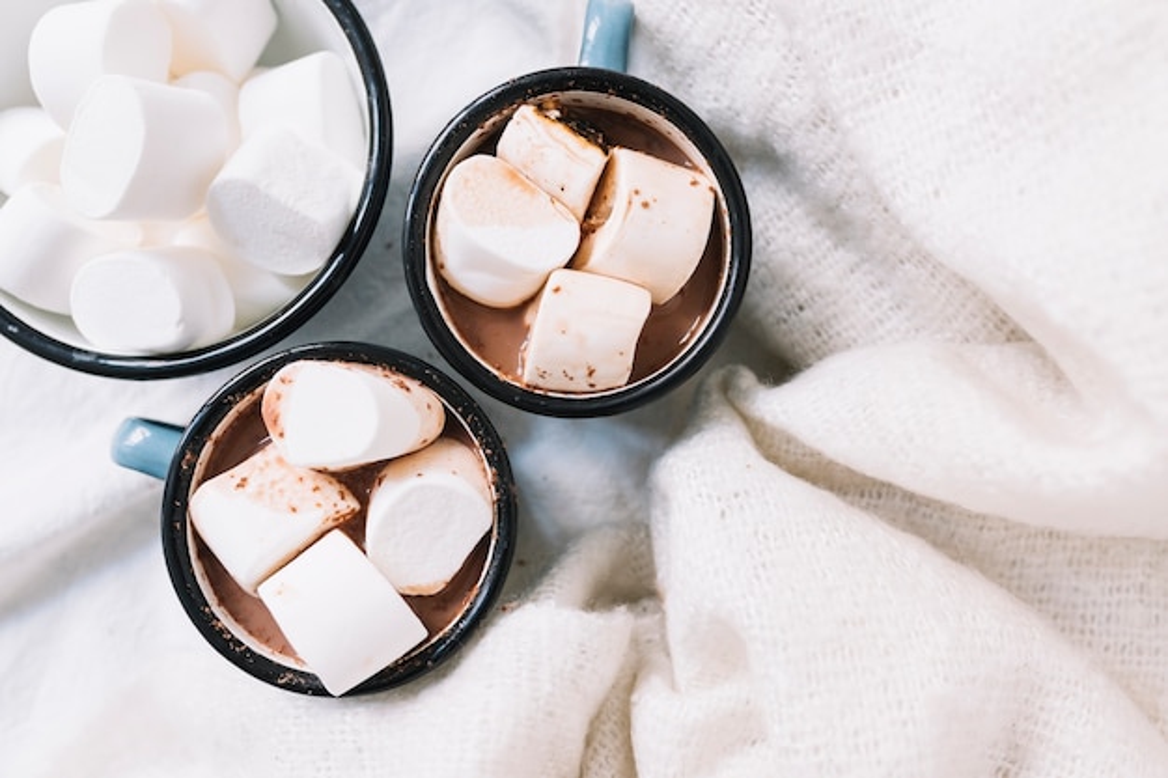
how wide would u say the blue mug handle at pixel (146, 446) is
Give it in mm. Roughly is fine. roughly 13 mm
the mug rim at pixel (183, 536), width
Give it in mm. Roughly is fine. It's about 82 mm across.
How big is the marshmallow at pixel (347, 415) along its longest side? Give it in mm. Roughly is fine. I'd put the marshmallow at pixel (347, 415) at 41 mm.
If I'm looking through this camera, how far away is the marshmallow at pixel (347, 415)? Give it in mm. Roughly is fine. 439 mm from the camera.
